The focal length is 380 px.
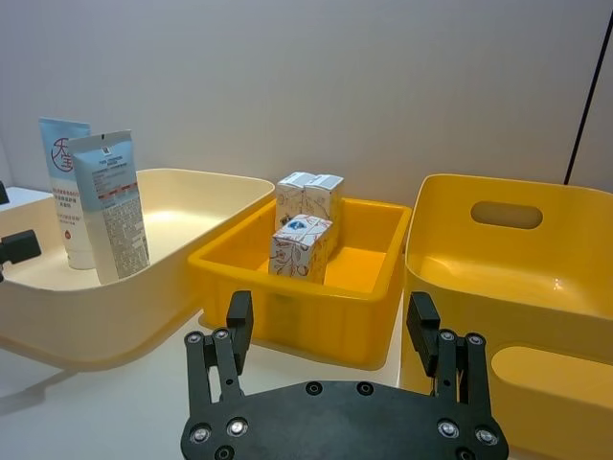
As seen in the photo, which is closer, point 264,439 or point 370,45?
point 264,439

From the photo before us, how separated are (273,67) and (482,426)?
495 mm

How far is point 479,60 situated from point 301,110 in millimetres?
225

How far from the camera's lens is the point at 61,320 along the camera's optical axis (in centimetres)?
28.4

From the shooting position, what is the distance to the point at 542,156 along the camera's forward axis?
432 millimetres

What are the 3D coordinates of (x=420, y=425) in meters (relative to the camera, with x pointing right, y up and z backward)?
(0.032, -0.056, -0.107)

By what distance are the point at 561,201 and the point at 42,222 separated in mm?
629

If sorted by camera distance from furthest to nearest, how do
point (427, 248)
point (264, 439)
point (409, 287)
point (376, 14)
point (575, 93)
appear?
point (427, 248) → point (376, 14) → point (575, 93) → point (409, 287) → point (264, 439)

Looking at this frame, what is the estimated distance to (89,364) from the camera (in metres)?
0.313

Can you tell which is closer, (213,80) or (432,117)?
(432,117)

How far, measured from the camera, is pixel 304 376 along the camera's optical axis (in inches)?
12.26

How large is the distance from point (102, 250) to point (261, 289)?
161 millimetres

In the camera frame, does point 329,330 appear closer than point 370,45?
Yes

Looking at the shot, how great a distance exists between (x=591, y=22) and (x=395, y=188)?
262 millimetres

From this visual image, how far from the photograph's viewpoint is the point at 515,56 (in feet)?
1.338

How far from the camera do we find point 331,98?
0.494m

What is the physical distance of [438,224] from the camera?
0.486 m

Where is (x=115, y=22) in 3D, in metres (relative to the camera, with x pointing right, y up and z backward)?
(-0.291, 0.313, -0.563)

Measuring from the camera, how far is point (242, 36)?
0.506 meters

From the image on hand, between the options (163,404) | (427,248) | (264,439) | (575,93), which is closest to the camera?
(264,439)

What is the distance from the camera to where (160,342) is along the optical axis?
0.340 meters

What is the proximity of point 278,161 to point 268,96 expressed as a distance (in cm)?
9.2

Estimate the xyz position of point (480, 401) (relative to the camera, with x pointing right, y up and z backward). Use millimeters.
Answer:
(57, -57, -124)
